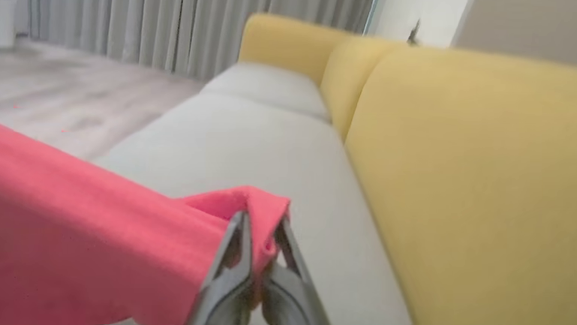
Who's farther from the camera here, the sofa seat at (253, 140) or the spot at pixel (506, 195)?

The sofa seat at (253, 140).

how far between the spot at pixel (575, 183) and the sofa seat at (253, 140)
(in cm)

Around 62.8 cm.

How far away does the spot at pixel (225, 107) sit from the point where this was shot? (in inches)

Around 44.2 in.

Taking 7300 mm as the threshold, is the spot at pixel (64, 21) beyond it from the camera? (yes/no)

no

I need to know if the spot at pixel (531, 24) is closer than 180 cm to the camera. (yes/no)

yes

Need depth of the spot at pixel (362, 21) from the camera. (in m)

3.300 m or so.

